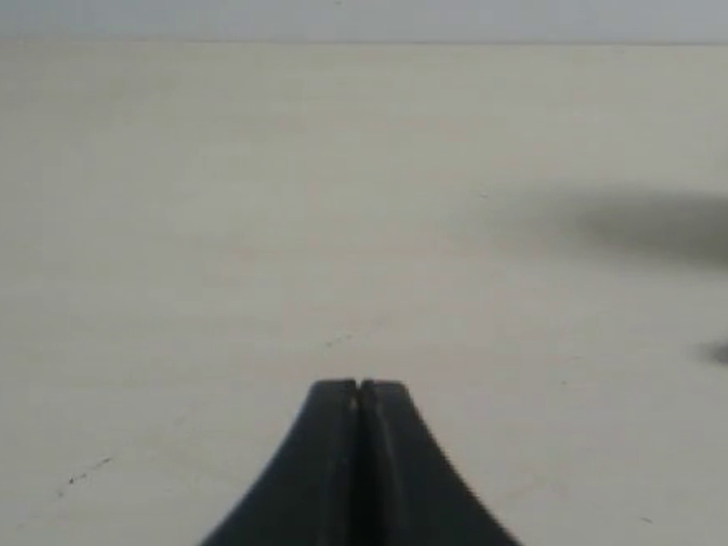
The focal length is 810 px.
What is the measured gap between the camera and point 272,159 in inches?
20.17

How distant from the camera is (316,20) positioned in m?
0.647

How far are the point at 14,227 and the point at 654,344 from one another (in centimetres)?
34.1

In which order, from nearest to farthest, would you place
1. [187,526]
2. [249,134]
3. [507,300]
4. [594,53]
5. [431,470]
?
[431,470] < [187,526] < [507,300] < [249,134] < [594,53]

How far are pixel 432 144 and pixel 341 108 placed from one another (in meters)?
0.080

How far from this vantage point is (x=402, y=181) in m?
0.494

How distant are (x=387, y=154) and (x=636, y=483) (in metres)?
0.266

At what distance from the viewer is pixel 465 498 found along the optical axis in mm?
87

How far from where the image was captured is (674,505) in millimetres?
316

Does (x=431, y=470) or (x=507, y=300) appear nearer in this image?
(x=431, y=470)

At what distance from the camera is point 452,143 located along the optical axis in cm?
53.1

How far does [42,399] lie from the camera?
1.162 ft

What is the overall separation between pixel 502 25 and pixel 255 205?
0.978ft

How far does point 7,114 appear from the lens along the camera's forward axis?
55.6 centimetres

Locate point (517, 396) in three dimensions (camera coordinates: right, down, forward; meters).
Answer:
(0.066, 0.053, 0.357)

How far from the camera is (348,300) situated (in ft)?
1.332

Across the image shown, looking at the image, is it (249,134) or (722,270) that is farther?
(249,134)

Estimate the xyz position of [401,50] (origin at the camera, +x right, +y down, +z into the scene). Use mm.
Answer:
(30, -180, 648)

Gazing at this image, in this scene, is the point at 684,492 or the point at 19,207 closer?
the point at 684,492

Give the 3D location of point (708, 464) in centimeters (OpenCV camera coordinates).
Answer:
(13.6, 7.5, 33.1)

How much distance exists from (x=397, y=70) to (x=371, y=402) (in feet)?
1.773

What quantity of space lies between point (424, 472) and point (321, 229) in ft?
1.204

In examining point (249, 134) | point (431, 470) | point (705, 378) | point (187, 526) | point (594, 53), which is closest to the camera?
point (431, 470)
